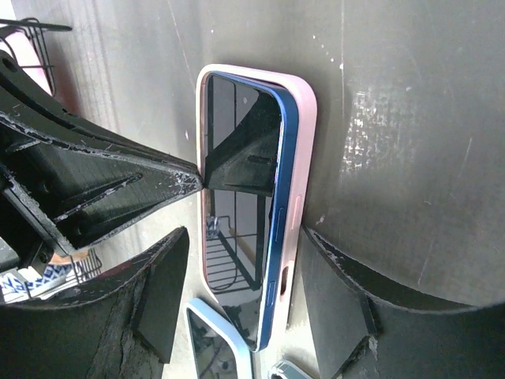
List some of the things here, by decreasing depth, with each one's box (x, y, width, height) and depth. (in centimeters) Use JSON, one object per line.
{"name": "black wire basket", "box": [0, 17, 72, 79], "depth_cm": 36.5}
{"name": "light blue phone case", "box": [185, 298, 68, 81], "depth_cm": 24.9}
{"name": "blue smartphone", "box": [185, 298, 68, 81], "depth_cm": 23.7}
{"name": "blue smartphone", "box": [203, 72, 95, 279], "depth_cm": 13.9}
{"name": "pink phone case", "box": [196, 64, 121, 279], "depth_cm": 12.0}

